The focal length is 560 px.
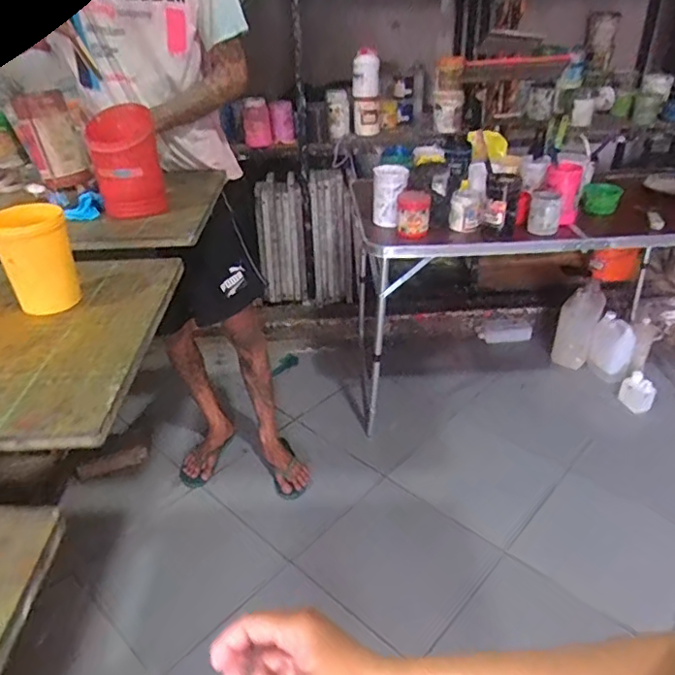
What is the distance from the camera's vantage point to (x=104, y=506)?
1698 mm

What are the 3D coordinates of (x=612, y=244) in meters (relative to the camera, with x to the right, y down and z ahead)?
(0.750, -0.253, 1.538)

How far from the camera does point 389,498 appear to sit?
1.549 meters

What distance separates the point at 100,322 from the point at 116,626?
3.144 ft

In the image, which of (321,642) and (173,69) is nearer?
(321,642)

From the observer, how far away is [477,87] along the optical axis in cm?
216.1

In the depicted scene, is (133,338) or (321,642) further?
(133,338)

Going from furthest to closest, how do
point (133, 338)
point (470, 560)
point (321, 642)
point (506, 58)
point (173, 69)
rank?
point (506, 58) > point (470, 560) > point (173, 69) > point (133, 338) > point (321, 642)

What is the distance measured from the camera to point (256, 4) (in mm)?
1849

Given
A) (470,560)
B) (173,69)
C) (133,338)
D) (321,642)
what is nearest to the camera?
(321,642)

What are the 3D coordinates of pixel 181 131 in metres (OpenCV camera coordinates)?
(-0.336, -0.445, 1.216)

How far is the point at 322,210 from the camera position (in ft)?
7.352

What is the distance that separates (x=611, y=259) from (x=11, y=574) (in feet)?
8.054

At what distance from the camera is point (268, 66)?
201.4cm

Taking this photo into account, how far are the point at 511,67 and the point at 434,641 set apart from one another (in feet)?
6.125

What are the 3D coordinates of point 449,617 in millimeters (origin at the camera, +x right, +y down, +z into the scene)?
(285, 712, 1433)

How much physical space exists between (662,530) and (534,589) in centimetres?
52.5

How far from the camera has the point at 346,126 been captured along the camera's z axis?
2158 millimetres

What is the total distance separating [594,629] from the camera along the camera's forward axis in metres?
1.356

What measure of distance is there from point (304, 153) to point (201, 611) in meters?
1.606

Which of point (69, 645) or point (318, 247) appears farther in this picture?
point (318, 247)

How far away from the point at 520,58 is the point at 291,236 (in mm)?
1066

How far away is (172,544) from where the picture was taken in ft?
4.973
